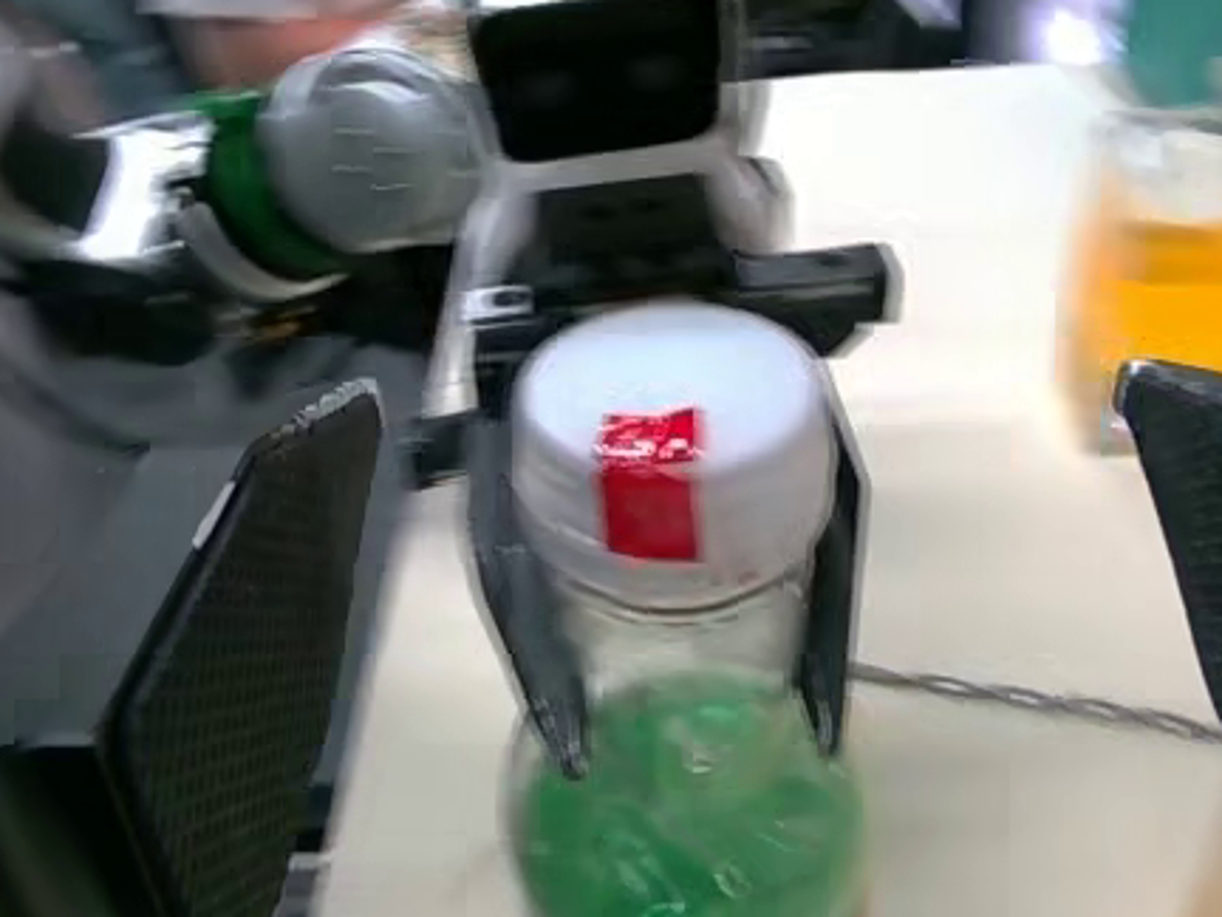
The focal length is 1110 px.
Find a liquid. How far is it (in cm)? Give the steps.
Location: (688, 873)
Endpoints: (516, 844), (858, 844)
Size in pixels = 858 - 516 = 342 px
True size ≈ 5.1 cm
Distance from the camera = focal length · true size / size in pixels = 1110 · 5.1 / 342 = 16.6 cm
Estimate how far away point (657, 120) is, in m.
0.181
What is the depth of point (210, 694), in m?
0.065
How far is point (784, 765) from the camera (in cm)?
15.3
